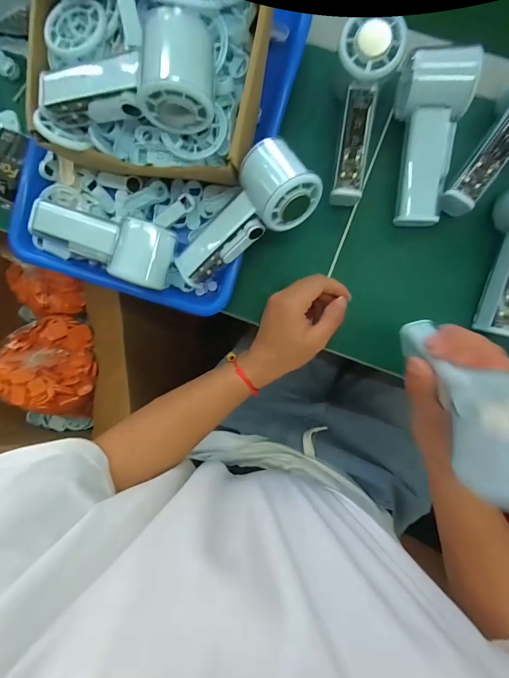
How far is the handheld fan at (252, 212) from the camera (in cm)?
31.2
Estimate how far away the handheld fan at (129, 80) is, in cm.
26.3
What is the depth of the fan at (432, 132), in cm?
31.0
